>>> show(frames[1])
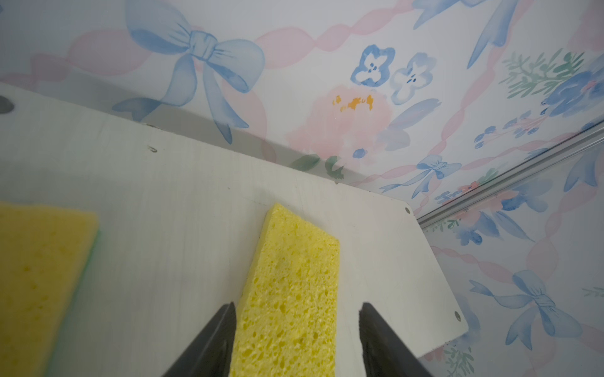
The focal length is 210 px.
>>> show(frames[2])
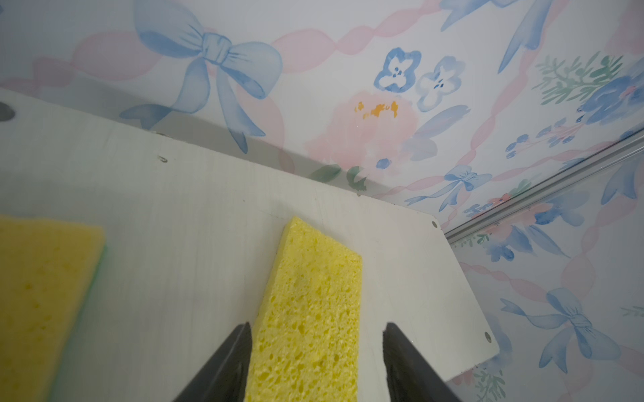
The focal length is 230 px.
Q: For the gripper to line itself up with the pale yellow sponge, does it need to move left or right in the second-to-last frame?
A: left
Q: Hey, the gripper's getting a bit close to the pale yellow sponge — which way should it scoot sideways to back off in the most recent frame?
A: right
